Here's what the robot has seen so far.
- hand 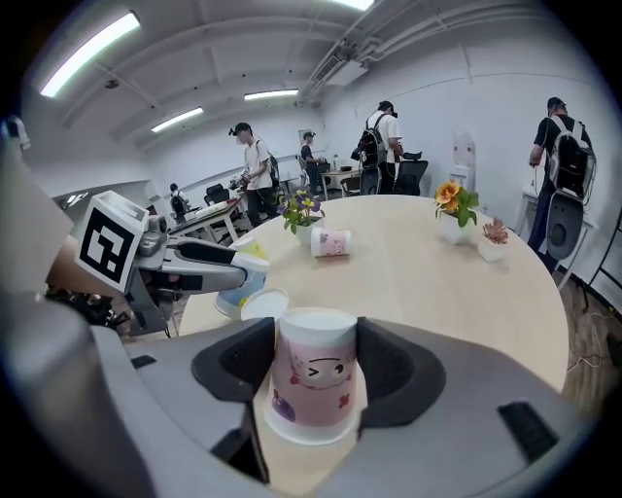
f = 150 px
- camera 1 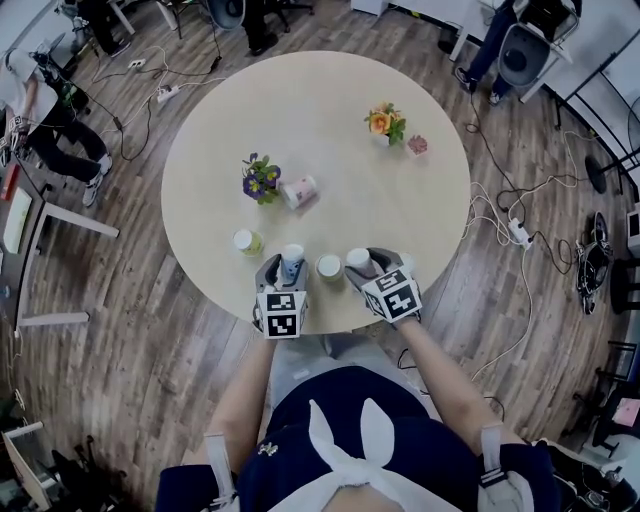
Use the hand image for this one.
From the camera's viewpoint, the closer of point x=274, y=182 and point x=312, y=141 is point x=274, y=182.
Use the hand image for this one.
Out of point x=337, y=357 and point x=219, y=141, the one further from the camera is point x=219, y=141.
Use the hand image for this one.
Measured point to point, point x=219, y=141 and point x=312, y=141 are 9.0 feet apart.
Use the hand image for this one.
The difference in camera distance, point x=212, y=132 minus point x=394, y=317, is 9.5 feet.
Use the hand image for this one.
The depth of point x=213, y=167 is 11.4 feet.
